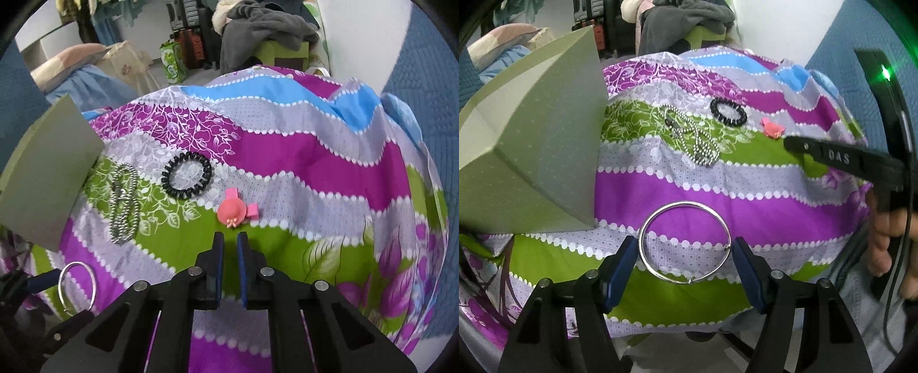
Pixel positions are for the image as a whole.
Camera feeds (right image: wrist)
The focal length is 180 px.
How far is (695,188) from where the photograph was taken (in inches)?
5.98

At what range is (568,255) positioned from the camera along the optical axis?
0.116 m

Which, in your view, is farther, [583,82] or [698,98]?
[698,98]

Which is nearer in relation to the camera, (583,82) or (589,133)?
(583,82)

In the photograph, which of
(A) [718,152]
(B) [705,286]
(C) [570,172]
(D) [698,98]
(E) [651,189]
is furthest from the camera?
(D) [698,98]

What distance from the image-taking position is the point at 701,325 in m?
0.116

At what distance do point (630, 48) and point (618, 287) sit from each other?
168.3 cm

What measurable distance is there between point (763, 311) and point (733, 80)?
32.6 centimetres

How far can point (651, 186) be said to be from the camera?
5.47 inches

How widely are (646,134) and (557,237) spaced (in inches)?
4.92

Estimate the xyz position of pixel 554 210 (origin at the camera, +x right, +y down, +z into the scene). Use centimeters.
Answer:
(-7.6, 1.0, 8.3)

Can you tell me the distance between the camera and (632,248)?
4.15 inches

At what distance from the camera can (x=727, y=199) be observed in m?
0.153

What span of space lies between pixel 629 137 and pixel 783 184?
6.43 inches

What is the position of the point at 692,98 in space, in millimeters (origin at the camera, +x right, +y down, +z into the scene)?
(11, -128, 218)

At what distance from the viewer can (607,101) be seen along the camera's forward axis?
0.638 ft

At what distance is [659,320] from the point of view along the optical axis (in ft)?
0.347

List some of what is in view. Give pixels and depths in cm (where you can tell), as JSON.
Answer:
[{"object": "silver bangle", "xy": [684, 242]}, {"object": "striped cloth", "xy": [746, 206], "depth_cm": 15.1}]
